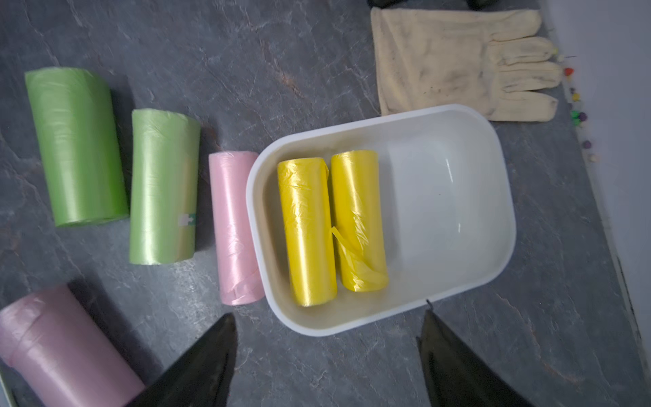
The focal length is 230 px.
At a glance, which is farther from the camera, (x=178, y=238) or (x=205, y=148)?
(x=205, y=148)

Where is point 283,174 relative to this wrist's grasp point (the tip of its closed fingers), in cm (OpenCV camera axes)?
(-3.9, -7.2, 11.4)

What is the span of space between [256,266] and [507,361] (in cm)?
33.5

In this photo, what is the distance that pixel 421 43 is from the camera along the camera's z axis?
0.888 feet

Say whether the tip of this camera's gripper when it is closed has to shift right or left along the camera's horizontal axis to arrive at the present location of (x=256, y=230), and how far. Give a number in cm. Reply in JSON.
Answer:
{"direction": "left", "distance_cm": 5.8}

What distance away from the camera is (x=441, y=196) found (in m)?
0.276

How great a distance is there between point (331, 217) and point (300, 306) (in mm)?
83

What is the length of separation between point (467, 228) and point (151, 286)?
35.1 cm

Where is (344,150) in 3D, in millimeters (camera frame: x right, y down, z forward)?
(19, -48, 244)

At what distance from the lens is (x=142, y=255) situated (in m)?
0.193

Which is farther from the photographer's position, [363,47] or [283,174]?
[363,47]

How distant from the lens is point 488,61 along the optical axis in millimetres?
278

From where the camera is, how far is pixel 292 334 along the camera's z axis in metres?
0.253

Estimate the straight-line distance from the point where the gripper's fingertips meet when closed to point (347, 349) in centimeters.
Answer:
20.1

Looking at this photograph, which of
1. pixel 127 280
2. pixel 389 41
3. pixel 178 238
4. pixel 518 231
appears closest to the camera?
pixel 178 238

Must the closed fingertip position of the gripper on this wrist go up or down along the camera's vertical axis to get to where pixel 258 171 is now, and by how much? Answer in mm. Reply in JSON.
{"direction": "up", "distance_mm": 72}

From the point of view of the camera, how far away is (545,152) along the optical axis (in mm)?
300

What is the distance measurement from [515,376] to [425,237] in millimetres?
211

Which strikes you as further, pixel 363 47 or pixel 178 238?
pixel 363 47

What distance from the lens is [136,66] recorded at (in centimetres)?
23.4

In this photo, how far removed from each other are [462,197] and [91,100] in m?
0.389

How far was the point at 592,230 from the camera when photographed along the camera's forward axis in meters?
0.311

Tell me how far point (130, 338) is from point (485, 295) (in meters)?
0.403

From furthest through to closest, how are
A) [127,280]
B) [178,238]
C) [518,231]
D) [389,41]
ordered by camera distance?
[518,231], [389,41], [127,280], [178,238]

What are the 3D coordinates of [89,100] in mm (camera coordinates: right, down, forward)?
(-211, -81, 203)

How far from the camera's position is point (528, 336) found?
29.5 cm

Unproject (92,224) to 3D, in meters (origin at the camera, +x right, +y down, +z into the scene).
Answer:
(-0.225, 0.023, 0.219)
